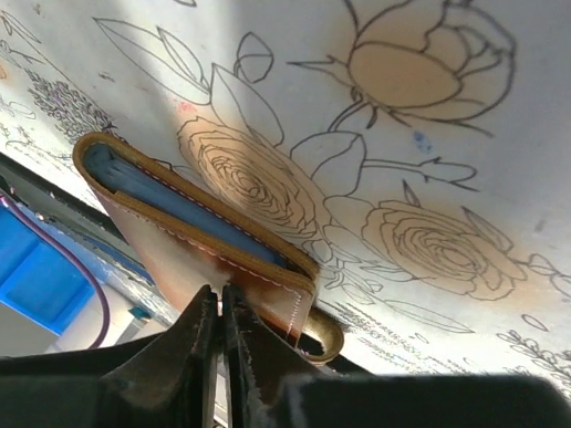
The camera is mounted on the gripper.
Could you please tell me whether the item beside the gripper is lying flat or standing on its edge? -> Standing on its edge
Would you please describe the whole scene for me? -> A dark gripper is next to a brown-trimmed, wallet-like item on a pale surface printed with outlined flowers and leaves. Sunlight and shadow fall across the surface. Past its edge, a bright blue object and a thin curved cord can be seen.
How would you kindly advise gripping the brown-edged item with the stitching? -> Grip it gently across its thin sides so that the material isn't creased or scratched.
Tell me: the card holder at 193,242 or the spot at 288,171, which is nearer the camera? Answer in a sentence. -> The spot at 288,171 is in front.
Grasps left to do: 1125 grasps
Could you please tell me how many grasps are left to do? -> 1125 grasps
